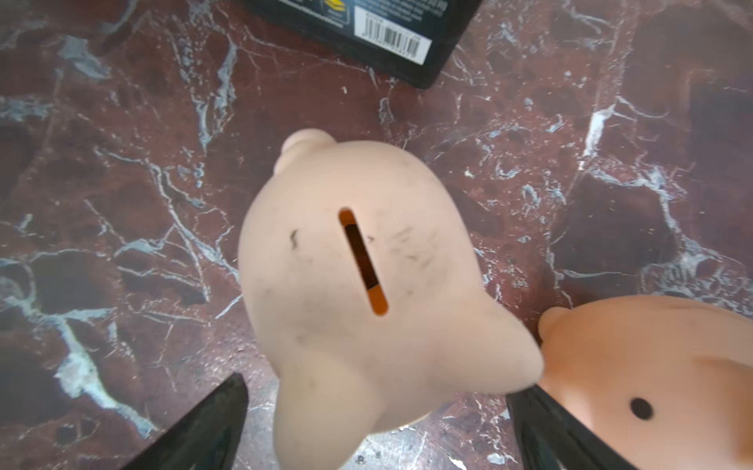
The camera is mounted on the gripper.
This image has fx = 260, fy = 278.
If this photo were printed as a transparency, would the peach piggy bank at <652, 387> appear on the left or right when viewed face-down?
A. left
B. right
A

If a tag for the gripper must sit beside it facing the peach piggy bank at <652, 387>, should it go on the gripper's right or left side?
A. left
B. right
B

